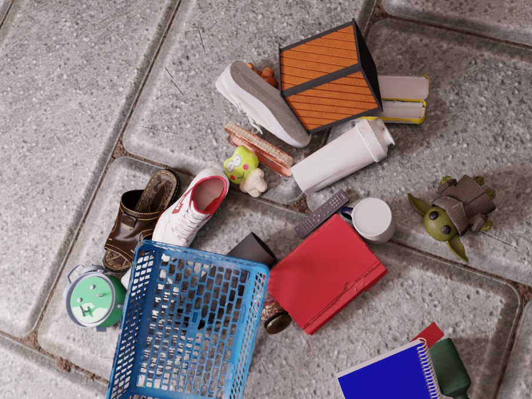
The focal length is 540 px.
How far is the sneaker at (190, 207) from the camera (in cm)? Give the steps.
Edge pixels: (219, 170), (163, 243)
Actual span across the view ≈ 20.1 cm
Span in pixels = √((219 − 163)² + (243 − 170)²) = 92 px
Depth = focal length × actual span ÷ span in pixels = 540 × 20.1 ÷ 92 = 118.0 cm
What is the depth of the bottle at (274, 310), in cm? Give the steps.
Edge pixels: (265, 294), (291, 322)
Actual span across the view ≈ 7.8 cm
Span in pixels = √((291 − 265)² + (322 − 294)²) = 38 px
Depth = focal length × actual span ÷ span in pixels = 540 × 7.8 ÷ 38 = 110.8 cm
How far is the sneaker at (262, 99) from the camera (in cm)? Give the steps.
Edge pixels: (226, 67), (304, 147)
Actual span across the view ≈ 24.5 cm
Span in pixels = √((304 − 226)² + (147 − 67)²) = 112 px
Depth = focal length × actual span ÷ span in pixels = 540 × 24.5 ÷ 112 = 118.1 cm
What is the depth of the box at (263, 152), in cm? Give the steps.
Edge pixels: (224, 127), (290, 168)
Actual span across the view ≈ 17.5 cm
Span in pixels = √((290 − 224)² + (168 − 127)²) = 78 px
Depth = focal length × actual span ÷ span in pixels = 540 × 17.5 ÷ 78 = 121.2 cm
